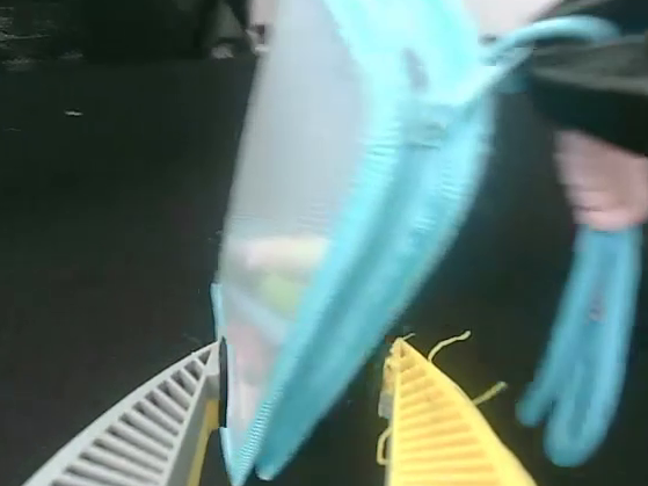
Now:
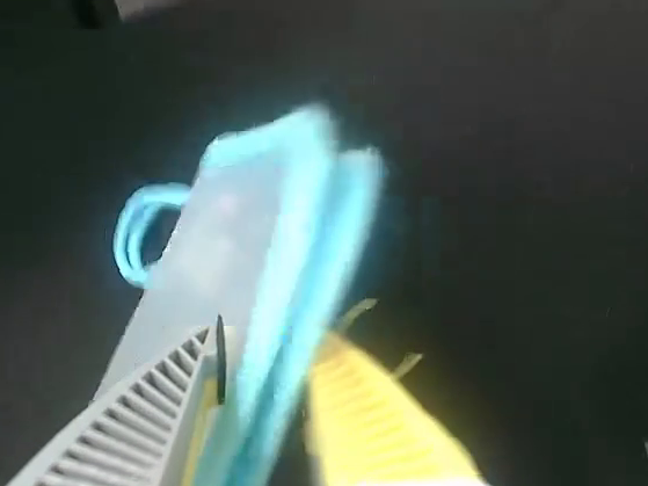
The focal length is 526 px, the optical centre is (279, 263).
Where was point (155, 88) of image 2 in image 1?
[242, 94]
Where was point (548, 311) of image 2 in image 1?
[517, 285]
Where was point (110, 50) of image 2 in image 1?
[212, 65]
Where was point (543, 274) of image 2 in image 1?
[516, 261]
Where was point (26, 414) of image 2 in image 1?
[99, 275]
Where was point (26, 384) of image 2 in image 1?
[103, 256]
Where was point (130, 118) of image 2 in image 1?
[219, 108]
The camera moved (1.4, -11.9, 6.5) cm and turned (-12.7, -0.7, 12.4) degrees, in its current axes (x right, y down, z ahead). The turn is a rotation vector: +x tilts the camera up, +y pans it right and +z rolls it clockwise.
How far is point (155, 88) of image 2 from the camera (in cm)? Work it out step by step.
Same point in image 1: (242, 94)
Lens distortion: small
With the camera's turn undone = (242, 94) rotated by (12.7, 0.7, -12.4) degrees = (193, -33)
Shift in y = -33 - 88 = -121 px
Pixels from centre = -33 - 263 = -296 px
Depth = (focal length × move down - pixels from centre × move ahead) / shift = (526 × (-11.9) - (-296) × 6.5) / (-121) = (-6259.4 - (-1924)) / (-121) = -4335.4 / (-121) = 35.8 cm
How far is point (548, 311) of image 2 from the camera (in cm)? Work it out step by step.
Same point in image 1: (517, 285)
Lens distortion: small
With the camera's turn undone = (517, 285) rotated by (12.7, 0.7, -12.4) degrees = (518, 113)
Shift in y = 113 - 311 = -198 px
Pixels from centre = 113 - 263 = -150 px
Depth = (focal length × move down - pixels from centre × move ahead) / shift = (526 × (-11.9) - (-150) × 6.5) / (-198) = (-6259.4 - (-975)) / (-198) = -5284.4 / (-198) = 26.7 cm
